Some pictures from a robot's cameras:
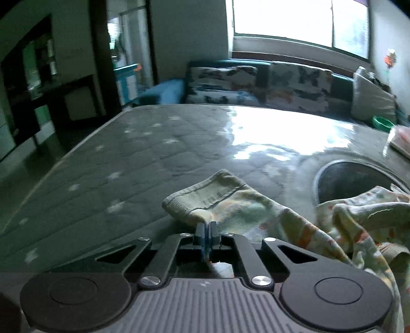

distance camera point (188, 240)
4.1 inches
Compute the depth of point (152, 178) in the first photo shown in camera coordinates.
10.3 inches
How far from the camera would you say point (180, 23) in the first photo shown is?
55.5 inches
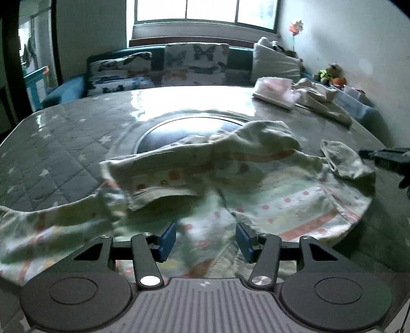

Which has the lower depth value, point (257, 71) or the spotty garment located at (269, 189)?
the spotty garment located at (269, 189)
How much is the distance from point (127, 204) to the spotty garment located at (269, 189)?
7.0 inches
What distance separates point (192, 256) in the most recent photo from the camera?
6.4 inches
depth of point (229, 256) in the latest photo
6.3 inches
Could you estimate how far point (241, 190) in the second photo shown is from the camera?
9.3 inches
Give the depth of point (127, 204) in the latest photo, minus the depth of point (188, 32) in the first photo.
-50.4 inches
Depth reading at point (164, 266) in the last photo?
6.1 inches
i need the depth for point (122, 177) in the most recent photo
8.4 inches
